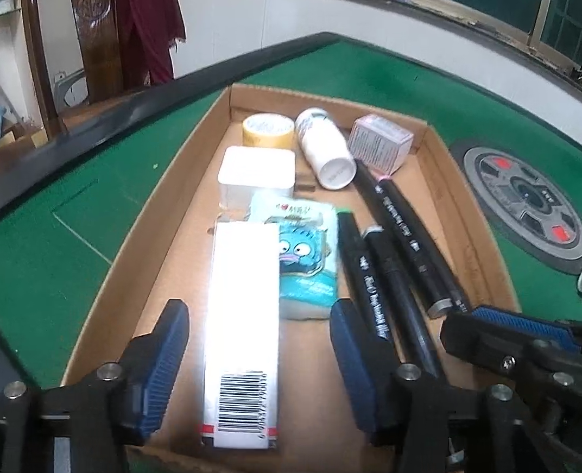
Who's closer to the camera, the spot at pixel [6, 25] or the spot at pixel [335, 113]? the spot at pixel [335, 113]
What's the range from the camera to the spot at pixel [83, 333], in cm? Round it. 10 cm
How far off is the spot at pixel [212, 374] from whoever took this picture, in cm? Round it. 10 cm
which one closer to camera, the spot at pixel [485, 251] or the spot at pixel [290, 93]? the spot at pixel [485, 251]
Let me know the depth of the spot at pixel [58, 59]. (Unit: cm) Round it. 123 cm
Say how far the spot at pixel [290, 93] is from the spot at pixel [335, 113]. (Unit: cm) Round it. 4 cm
